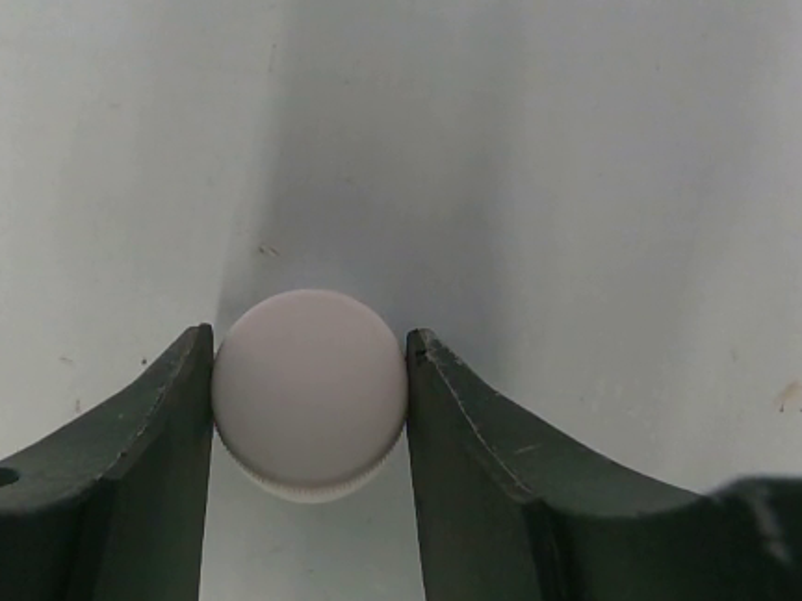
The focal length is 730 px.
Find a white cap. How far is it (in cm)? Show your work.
Position in the image: (310, 381)
Edge pixels: (310, 290), (310, 501)
Size in pixels = 501 - 290 = 211 px
Real size ≈ 3.8 cm
Distance = focal length * real size / size in pixels = 730 * 3.8 / 211 = 13.1 cm
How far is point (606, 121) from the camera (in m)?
0.142
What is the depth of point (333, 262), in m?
0.153
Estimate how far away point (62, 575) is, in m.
0.057
